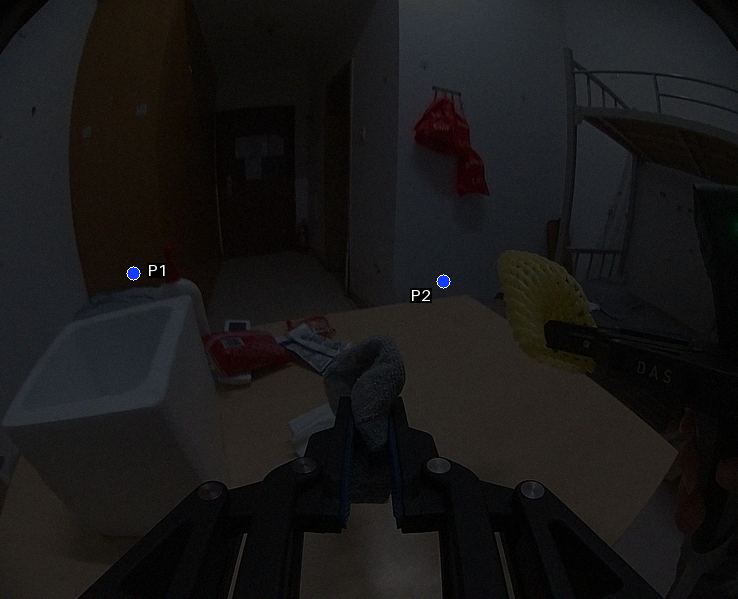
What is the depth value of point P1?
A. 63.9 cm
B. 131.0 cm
B
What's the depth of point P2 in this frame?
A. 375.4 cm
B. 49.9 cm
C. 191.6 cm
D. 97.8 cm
C
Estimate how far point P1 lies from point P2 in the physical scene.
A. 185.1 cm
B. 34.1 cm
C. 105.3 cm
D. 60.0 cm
A
